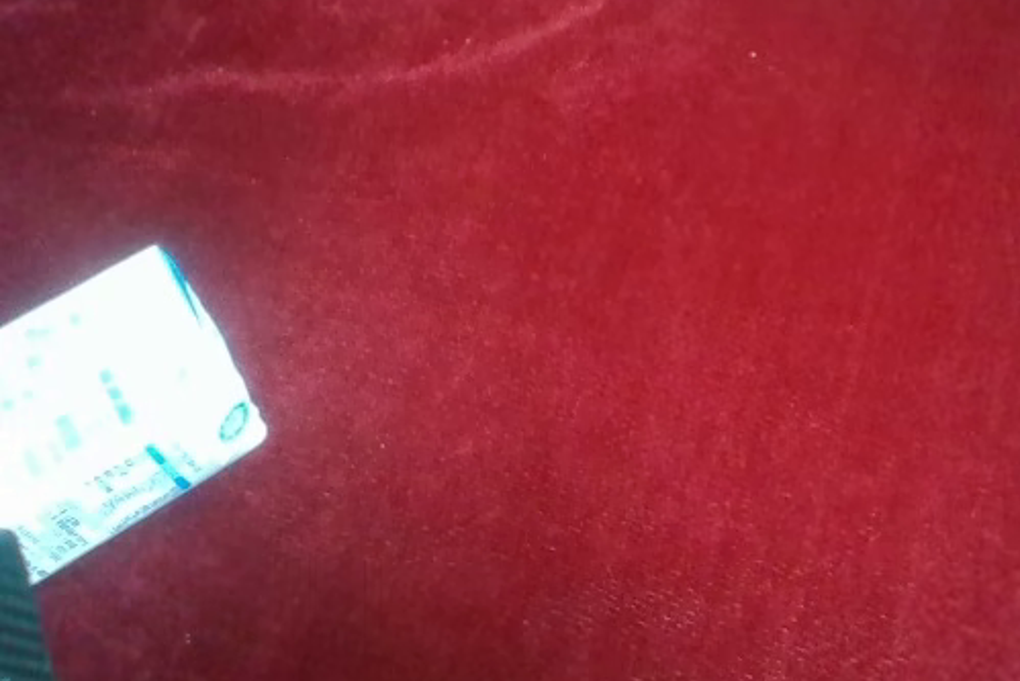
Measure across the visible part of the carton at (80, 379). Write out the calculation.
Real size ≈ 7.3 cm
Endpoints: (38, 307), (157, 510)
Size in the image = sqrt((157 - 38)^2 + (510 - 307)^2) = 235 px
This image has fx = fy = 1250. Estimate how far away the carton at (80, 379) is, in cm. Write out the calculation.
Distance from the camera = focal length * real size / size in the image = 1250 * 7.3 / 235 = 38.8 cm
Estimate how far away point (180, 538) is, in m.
0.388
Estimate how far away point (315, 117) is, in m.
0.479
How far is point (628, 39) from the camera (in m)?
0.494
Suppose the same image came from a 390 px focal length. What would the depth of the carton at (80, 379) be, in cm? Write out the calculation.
Distance from the camera = focal length * real size / size in the image = 390 * 7.3 / 235 = 12.1 cm
